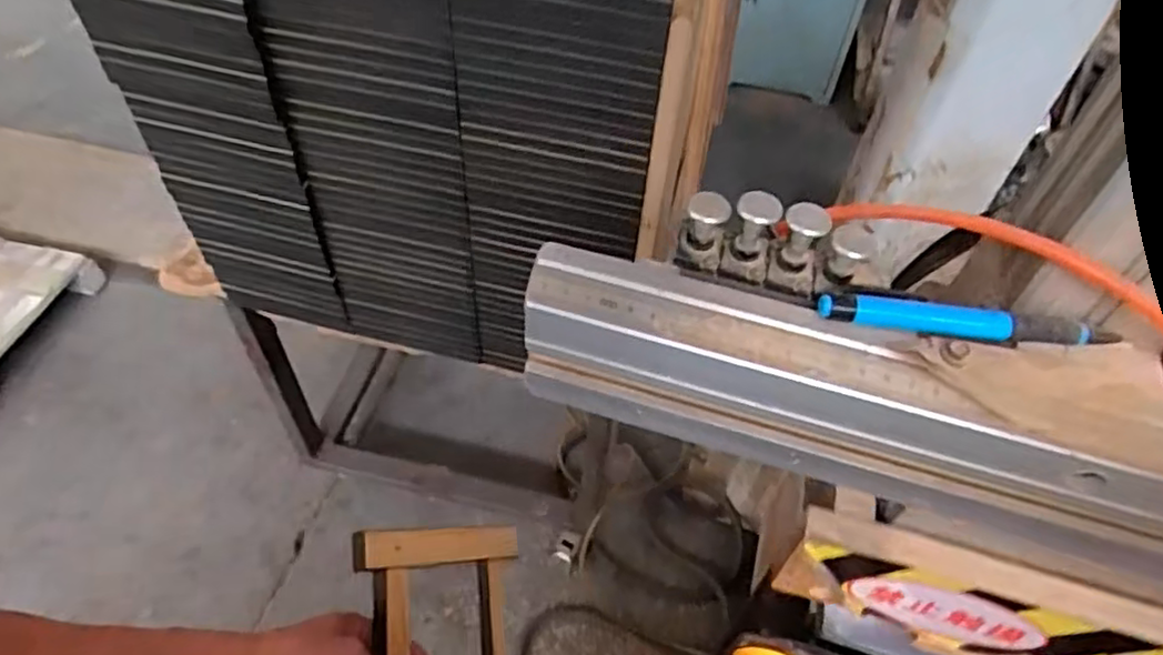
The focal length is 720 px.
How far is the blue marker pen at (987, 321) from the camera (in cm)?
30.5
